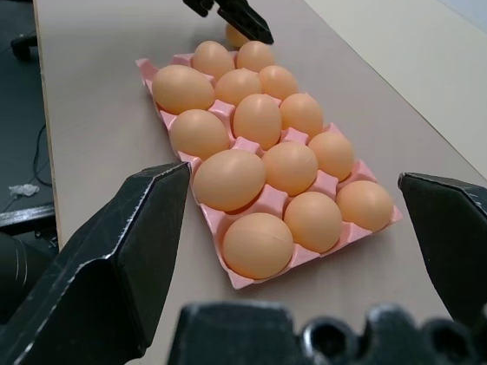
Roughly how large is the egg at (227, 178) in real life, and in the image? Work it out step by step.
Actual size ≈ 4.2 cm
Edges: (199, 166), (258, 192)
Apparent size = √((258 − 199)² + (192 − 166)²) = 64 px
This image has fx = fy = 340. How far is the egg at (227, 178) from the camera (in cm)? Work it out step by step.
Distance from the camera = focal length × actual size / apparent size = 340 × 4.2 / 64 = 22.3 cm
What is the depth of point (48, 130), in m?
0.268
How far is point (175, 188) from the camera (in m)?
0.087
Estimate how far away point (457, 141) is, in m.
0.387
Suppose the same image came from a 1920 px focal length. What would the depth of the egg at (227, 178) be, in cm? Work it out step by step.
Distance from the camera = focal length × actual size / apparent size = 1920 × 4.2 / 64 = 126.0 cm
